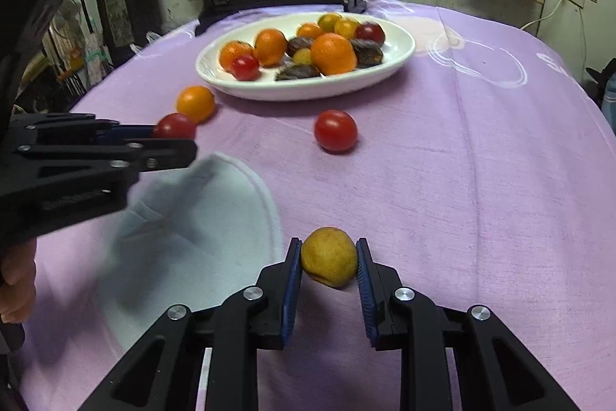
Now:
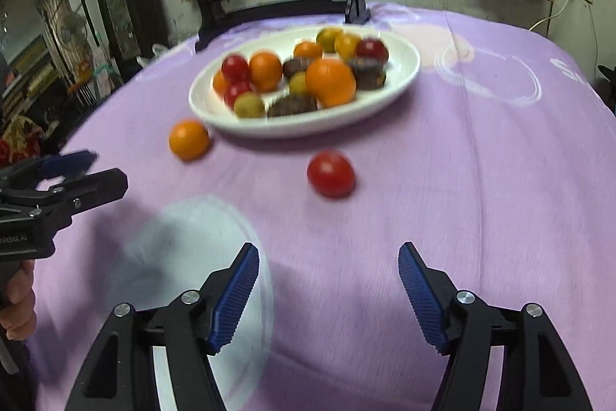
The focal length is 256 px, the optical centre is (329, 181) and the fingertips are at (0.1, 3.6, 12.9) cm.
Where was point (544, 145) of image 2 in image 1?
[529, 120]
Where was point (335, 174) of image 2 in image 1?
[340, 128]
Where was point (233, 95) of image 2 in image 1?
[241, 65]
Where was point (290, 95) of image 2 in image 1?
[295, 65]
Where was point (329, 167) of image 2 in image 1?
[334, 122]
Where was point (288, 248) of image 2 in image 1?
[296, 196]
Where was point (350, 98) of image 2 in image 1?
[351, 70]
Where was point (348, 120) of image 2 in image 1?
[350, 87]
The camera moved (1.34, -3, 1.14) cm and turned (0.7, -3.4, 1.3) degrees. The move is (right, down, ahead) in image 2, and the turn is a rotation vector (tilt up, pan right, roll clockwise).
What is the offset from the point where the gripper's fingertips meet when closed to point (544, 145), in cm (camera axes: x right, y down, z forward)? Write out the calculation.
Match in image 1: (529, 120)
Lens distortion: too large to triangulate
Estimated depth ≈ 17.0 cm
Right of the camera ≈ 19.7 cm
Down from the camera ≈ -3.3 cm
From the fingertips = (right, down, depth) − fingertips = (19.7, -3.3, 17.0) − (0.1, 3.6, 12.9) = (19.6, -6.9, 4.1) cm
Between the fingers? no
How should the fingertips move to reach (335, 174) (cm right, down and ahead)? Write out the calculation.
Match in image 1: (340, 128)
Lens distortion: small
Without the rotation = (340, 128) rotated by (-0.7, 3.4, -1.3) degrees = (354, 131)
Shift in y = 131 − 174 = -43 px
Pixels from centre = 131 − 181 = -50 px
Depth = (focal length × move down − pixels from centre × move ahead) / shift = (256 × (-3) − (-50) × 1.14) / (-43) = (-768 − (-57)) / (-43) = -711 / (-43) = 16.5 cm
Right of the camera = (x − centre x) × depth / focal length = (335 − 329) × 16.5 / 256 = 0.4 cm
Down from the camera = (y − centre y) × depth / focal length = (174 − 181) × 16.5 / 256 = -0.5 cm
From the fingertips = (right, down, depth) − fingertips = (0.4, -0.5, 16.5) − (0.1, 3.6, 12.9) = (0.3, -4.1, 3.6) cm
Between the fingers? no
